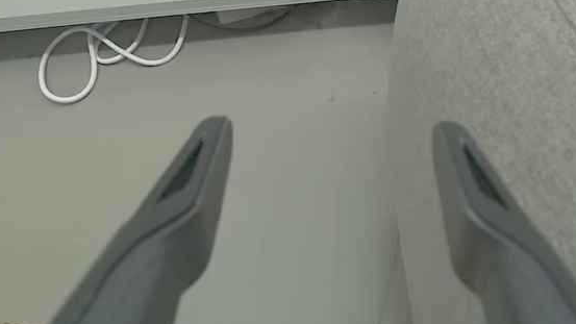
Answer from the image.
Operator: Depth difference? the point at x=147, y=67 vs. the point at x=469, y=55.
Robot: 50.0 cm
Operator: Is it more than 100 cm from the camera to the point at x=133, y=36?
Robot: Nope
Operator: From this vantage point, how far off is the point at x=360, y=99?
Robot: 61.7 cm
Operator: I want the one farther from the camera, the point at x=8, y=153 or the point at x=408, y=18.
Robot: The point at x=8, y=153
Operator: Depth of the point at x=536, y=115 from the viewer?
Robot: 15.4 cm
